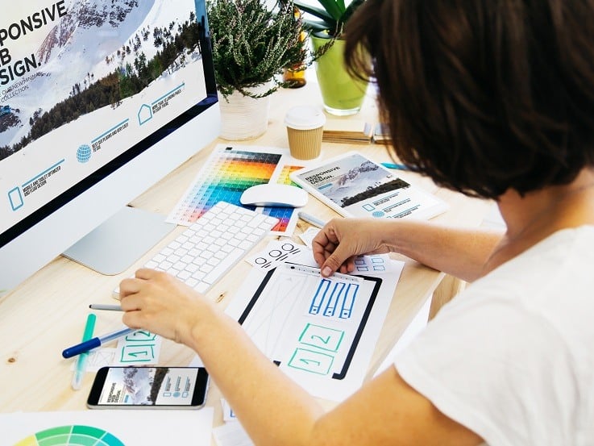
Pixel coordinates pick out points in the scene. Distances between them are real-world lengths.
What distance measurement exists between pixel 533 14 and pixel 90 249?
0.80 metres

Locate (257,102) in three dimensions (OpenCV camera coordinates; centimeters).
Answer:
(-9, -27, 142)

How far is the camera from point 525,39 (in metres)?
0.59

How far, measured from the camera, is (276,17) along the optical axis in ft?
4.51

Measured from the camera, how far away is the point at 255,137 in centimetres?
147

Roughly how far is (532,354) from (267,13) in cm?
102

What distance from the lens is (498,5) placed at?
59 centimetres

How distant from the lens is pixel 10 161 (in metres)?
0.85

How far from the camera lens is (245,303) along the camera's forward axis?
952mm

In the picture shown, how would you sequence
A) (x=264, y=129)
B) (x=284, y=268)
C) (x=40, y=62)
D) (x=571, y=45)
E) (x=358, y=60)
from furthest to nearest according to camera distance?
(x=264, y=129) > (x=284, y=268) > (x=40, y=62) > (x=358, y=60) > (x=571, y=45)

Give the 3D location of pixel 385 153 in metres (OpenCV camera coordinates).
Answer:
(0.19, -0.15, 1.36)

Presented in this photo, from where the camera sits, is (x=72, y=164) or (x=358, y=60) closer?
(x=358, y=60)

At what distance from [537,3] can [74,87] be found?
64cm

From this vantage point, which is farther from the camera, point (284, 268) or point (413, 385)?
point (284, 268)

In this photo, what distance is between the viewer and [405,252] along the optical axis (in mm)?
1027

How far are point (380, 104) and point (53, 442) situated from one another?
0.55 m

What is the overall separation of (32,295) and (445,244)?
2.18ft

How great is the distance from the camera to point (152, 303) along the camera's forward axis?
0.85 meters

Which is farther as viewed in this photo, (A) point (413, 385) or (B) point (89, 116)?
(B) point (89, 116)

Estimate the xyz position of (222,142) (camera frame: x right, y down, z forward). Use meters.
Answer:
(-0.17, -0.19, 1.45)

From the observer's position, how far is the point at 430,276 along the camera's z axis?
1008 millimetres

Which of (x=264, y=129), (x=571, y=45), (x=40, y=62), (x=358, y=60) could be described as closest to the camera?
(x=571, y=45)

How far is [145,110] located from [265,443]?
607mm
